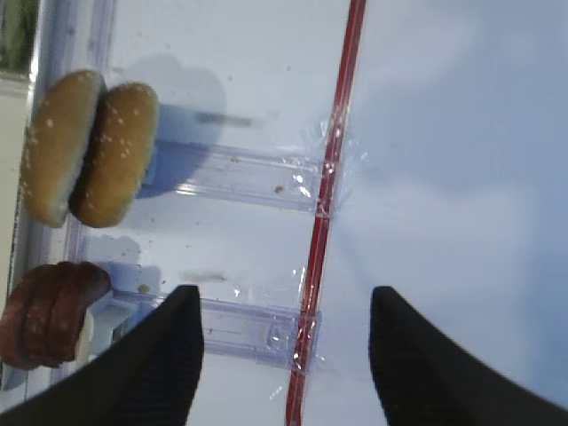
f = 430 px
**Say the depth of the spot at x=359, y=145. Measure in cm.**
29.0 centimeters

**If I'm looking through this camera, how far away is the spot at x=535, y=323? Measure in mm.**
294 millimeters

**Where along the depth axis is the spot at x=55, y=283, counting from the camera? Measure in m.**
0.251 meters

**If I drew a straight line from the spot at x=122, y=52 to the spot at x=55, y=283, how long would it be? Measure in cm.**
15.4 centimeters

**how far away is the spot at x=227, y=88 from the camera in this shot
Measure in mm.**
291 millimeters

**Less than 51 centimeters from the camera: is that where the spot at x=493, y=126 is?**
yes

